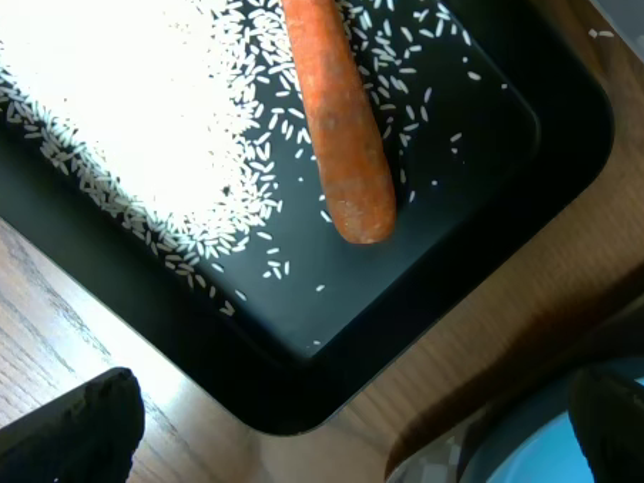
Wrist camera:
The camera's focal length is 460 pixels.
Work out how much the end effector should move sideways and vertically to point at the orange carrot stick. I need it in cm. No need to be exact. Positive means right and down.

-1, -3

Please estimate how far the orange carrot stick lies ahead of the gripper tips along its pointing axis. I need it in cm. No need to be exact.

11

